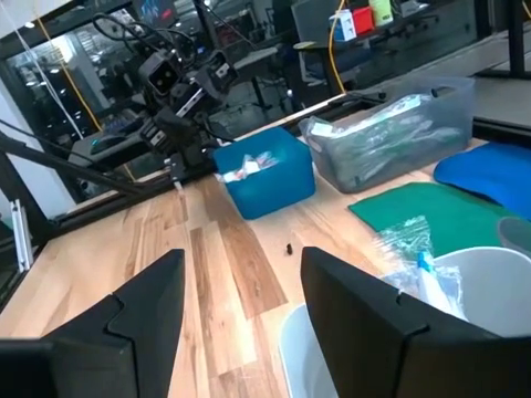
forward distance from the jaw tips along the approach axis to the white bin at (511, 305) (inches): 2.6
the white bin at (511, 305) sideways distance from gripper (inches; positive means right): 6.1
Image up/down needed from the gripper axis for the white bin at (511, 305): down
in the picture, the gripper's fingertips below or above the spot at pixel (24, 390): above
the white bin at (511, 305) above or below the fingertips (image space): below
